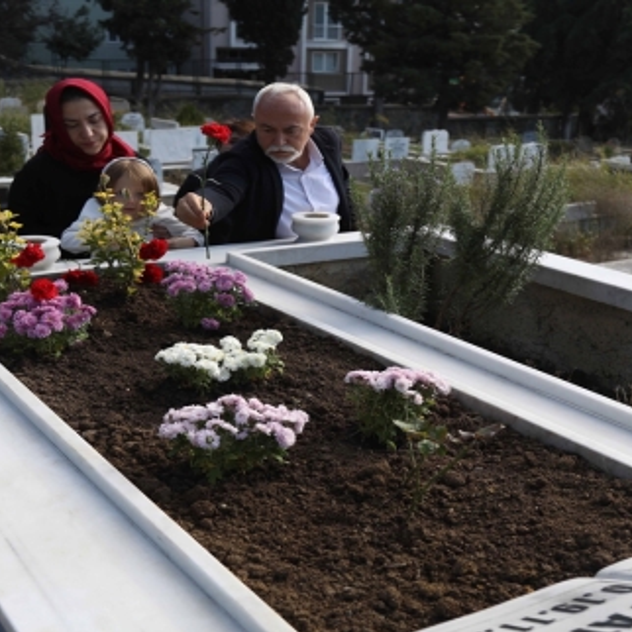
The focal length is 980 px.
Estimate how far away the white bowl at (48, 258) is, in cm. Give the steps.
Endpoints: (20, 238), (59, 238)
Actual size ≈ 15.1 cm
Size in the image = 59 − 20 = 39 px
Depth = focal length × actual size ÷ size in the image = 980 × 15.1 ÷ 39 = 379.4 cm
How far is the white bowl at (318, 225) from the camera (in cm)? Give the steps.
Endpoints: (291, 226), (340, 226)
Actual size ≈ 21.5 cm
Size in the image = 340 − 291 = 49 px
Depth = focal length × actual size ÷ size in the image = 980 × 21.5 ÷ 49 = 430.0 cm
